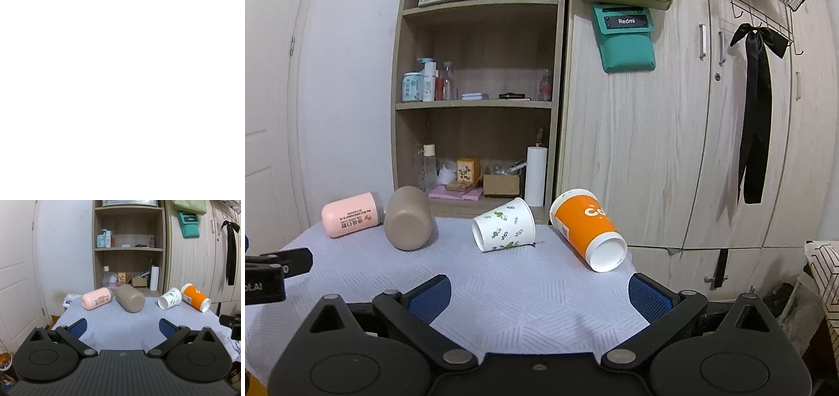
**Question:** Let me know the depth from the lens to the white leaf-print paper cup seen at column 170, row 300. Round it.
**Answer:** The white leaf-print paper cup seen at column 170, row 300 is at a depth of 0.37 m.

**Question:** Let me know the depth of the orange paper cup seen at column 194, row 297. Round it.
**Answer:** The orange paper cup seen at column 194, row 297 is at a depth of 0.38 m.

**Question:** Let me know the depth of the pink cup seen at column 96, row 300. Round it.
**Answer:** The pink cup seen at column 96, row 300 is at a depth of 0.38 m.

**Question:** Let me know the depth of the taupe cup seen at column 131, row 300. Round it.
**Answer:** The taupe cup seen at column 131, row 300 is at a depth of 0.35 m.

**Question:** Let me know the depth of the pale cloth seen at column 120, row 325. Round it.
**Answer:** The pale cloth seen at column 120, row 325 is at a depth of 0.31 m.

